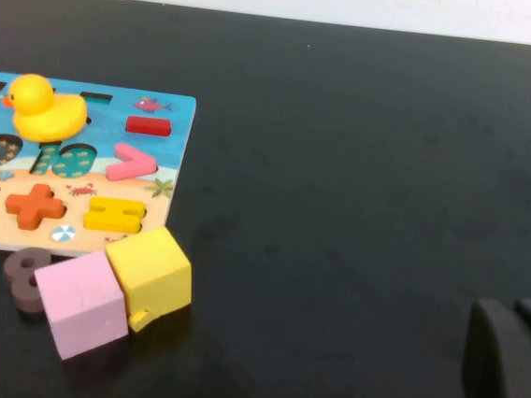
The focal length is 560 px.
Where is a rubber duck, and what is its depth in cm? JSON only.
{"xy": [44, 107], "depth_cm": 38.5}
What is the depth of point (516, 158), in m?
0.462
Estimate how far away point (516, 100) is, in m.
0.528
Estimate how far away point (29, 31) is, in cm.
51.8
